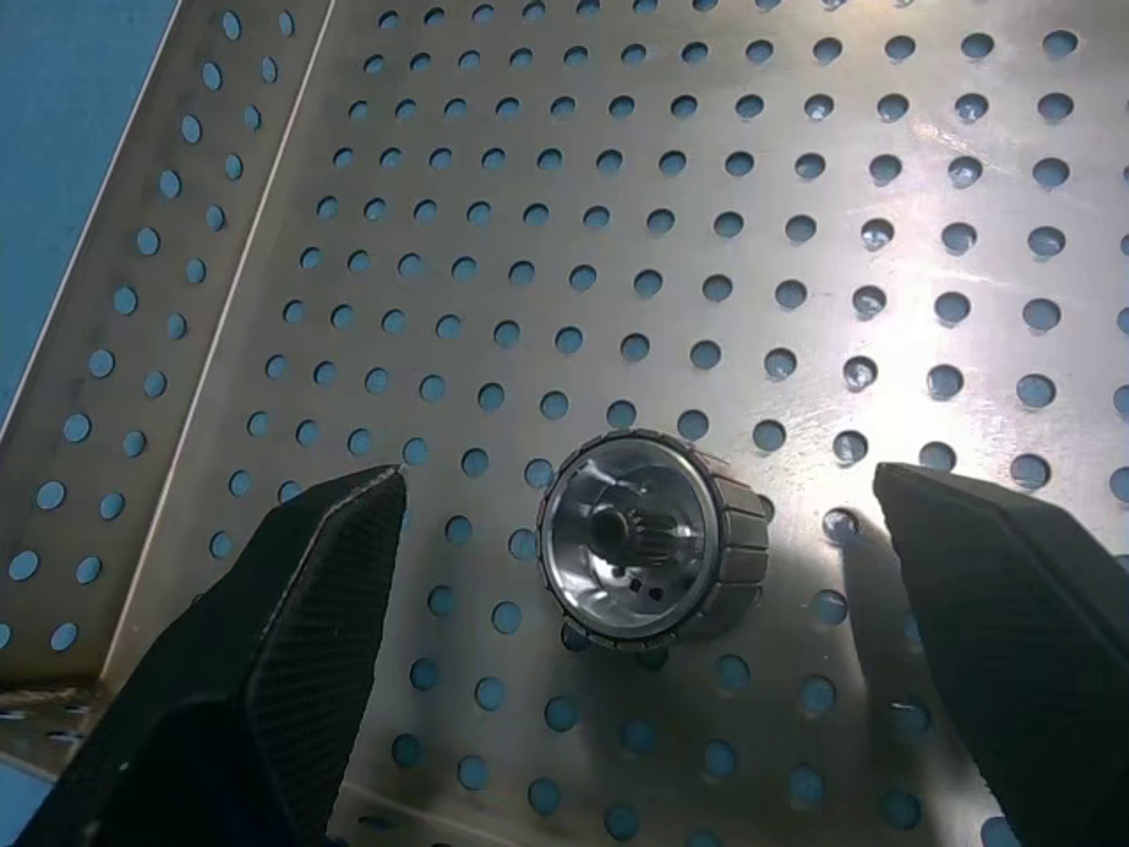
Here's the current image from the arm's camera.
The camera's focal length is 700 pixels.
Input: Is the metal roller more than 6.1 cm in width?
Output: no
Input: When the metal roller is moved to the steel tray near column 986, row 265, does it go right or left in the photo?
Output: right
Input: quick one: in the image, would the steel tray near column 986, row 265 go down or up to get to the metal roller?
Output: down
